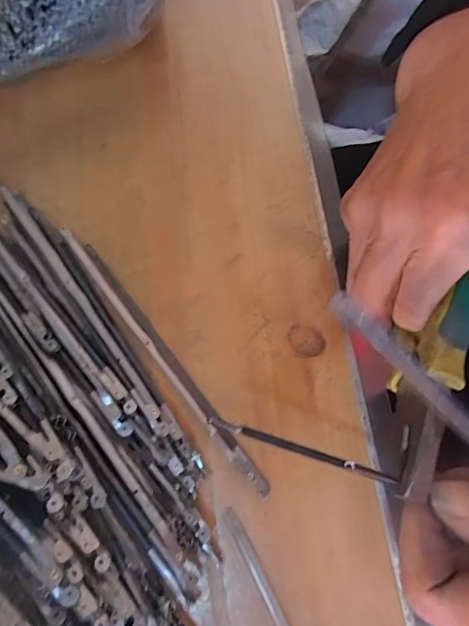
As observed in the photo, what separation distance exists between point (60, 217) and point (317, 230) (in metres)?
0.16

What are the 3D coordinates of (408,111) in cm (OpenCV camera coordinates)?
(8.2, -9.4, 21.3)

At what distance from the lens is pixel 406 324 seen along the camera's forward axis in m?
0.20

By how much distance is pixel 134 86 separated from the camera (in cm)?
30.9

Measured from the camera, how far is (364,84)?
31.29 inches

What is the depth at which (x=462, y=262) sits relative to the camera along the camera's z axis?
17.8cm

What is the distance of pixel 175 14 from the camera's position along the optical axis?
32.6cm

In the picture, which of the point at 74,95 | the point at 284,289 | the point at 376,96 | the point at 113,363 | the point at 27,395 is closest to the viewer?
the point at 27,395

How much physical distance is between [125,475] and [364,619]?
130mm

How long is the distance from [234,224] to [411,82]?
4.60 inches

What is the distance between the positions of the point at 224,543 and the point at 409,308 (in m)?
0.14

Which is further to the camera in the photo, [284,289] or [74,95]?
[74,95]

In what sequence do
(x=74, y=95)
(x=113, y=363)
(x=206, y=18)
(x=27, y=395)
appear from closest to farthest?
1. (x=27, y=395)
2. (x=113, y=363)
3. (x=74, y=95)
4. (x=206, y=18)

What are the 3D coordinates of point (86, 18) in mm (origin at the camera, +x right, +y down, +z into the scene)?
(-92, -184, 283)

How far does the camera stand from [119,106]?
0.987 feet

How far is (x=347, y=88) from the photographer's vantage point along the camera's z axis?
796 millimetres

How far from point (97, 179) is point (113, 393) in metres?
0.14

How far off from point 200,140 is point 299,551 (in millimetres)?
247

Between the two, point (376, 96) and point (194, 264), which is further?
point (376, 96)

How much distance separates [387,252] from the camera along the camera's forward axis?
19.4cm

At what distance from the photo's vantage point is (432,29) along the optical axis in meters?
0.21

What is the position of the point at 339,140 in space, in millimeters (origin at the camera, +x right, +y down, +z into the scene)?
(115, -190, 499)
